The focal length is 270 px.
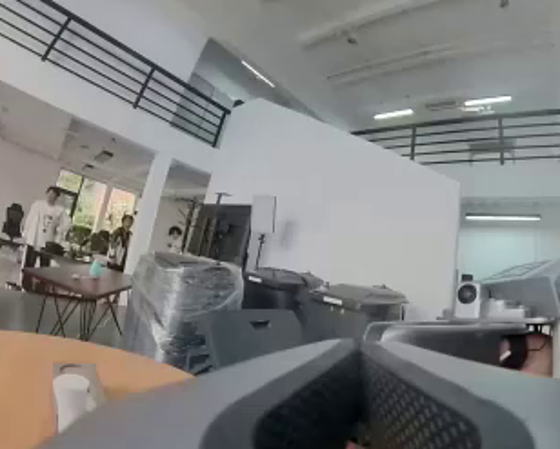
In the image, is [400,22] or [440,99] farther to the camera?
[440,99]

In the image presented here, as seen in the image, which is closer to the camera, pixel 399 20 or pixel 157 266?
pixel 157 266

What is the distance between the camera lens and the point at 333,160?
3.870 meters

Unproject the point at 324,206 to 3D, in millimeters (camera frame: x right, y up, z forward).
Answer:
(614, 253, 3816)

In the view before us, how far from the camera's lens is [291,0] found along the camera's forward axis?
581.0 centimetres

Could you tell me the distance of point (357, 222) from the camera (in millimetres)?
3390

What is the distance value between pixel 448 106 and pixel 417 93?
3.571 feet

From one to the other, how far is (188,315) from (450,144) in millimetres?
5273

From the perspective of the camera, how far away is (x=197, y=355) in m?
1.594

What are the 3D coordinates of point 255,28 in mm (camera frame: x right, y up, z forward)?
(-916, 5194, 6459)

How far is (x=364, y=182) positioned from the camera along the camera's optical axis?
3432 mm

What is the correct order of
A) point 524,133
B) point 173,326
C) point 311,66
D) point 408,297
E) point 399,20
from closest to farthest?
point 173,326, point 408,297, point 524,133, point 399,20, point 311,66

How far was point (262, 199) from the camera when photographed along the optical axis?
12.715 ft

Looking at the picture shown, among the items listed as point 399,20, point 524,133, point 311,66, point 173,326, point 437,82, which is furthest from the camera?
point 311,66

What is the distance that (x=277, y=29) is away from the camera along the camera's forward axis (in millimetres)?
6798

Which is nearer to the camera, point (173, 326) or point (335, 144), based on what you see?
point (173, 326)

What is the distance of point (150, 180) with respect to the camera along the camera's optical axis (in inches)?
217.59

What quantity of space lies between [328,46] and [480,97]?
4958 millimetres

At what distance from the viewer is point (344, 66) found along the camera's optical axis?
7398mm

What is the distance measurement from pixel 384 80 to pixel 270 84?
3557 millimetres

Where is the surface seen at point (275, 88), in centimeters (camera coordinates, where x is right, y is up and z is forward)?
(-26.8, 393.1, 751.1)

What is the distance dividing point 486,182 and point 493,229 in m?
1.269

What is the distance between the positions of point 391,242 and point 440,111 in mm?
6733
